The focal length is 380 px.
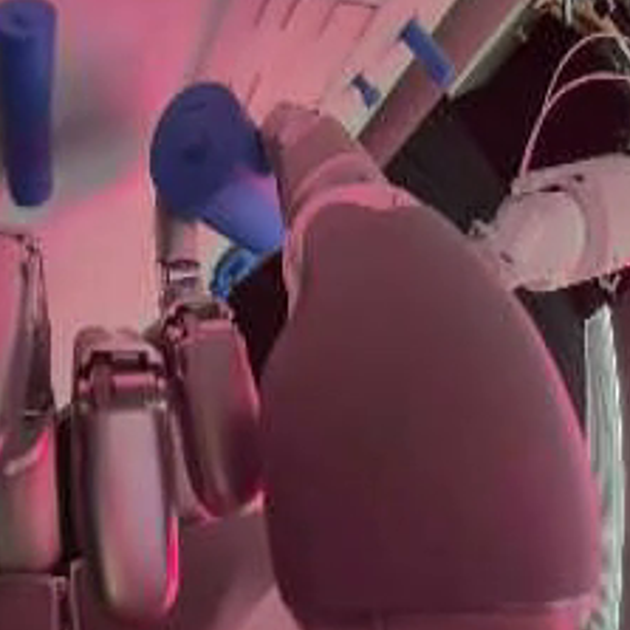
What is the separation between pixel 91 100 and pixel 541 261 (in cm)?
42.5

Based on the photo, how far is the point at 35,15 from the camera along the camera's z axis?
0.183 ft

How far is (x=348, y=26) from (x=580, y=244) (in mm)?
363

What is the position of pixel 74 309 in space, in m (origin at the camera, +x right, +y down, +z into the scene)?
(-0.130, -0.001, 0.180)

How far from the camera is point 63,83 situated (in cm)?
8.5

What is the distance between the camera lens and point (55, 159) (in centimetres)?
10.2

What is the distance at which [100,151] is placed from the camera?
0.386 feet

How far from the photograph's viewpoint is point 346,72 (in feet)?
0.728

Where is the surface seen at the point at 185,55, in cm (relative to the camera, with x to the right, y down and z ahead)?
(-4.5, -7.4, 11.7)

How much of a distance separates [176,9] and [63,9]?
0.039 metres

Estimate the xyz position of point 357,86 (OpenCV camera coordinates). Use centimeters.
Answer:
(3.1, -12.4, 24.1)

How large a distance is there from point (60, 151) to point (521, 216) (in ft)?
1.395

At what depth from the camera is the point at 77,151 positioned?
0.108 meters

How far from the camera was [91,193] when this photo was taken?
0.425 ft

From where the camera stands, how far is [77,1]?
7.1cm

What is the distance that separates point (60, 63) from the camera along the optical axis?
0.079 m
